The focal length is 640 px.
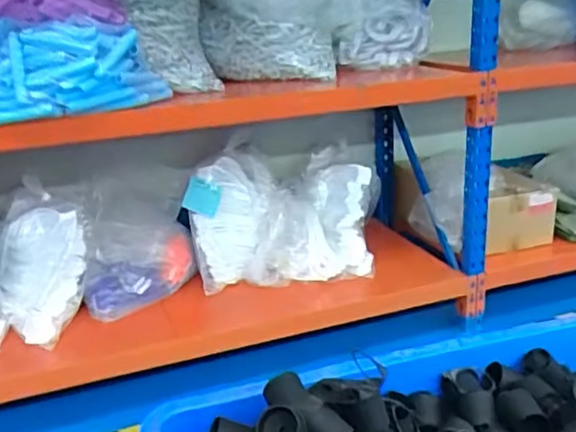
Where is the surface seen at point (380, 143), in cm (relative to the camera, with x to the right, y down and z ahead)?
(31.2, -24.6, 215.3)

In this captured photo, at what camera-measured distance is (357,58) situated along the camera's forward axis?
6.153ft

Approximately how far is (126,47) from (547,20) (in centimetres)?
138.6

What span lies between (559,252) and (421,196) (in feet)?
1.561

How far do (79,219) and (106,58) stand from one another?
510mm

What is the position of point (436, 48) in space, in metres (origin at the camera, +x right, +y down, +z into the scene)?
(0.507, -0.573, 2.178)

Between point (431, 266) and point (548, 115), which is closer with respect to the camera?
point (431, 266)

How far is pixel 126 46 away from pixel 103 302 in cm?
72.3

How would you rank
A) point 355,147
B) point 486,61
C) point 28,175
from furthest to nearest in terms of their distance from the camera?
point 355,147
point 486,61
point 28,175

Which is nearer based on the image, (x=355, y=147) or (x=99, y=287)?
(x=99, y=287)

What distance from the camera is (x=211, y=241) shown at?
6.106 ft

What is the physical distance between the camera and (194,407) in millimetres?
538

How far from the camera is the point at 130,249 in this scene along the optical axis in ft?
5.774

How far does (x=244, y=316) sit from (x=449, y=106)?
3.220 feet

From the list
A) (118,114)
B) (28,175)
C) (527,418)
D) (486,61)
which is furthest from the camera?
(486,61)

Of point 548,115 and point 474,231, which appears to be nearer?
point 474,231

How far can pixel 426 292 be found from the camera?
178.3 centimetres

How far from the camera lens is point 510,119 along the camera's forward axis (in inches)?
92.15

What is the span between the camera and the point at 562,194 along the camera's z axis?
6.632 feet

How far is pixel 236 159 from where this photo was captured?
6.319 feet

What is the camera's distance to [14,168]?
1706 millimetres

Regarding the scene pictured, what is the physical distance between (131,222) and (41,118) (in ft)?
1.817

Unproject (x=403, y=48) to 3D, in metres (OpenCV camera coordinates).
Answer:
(0.329, -0.478, 1.816)
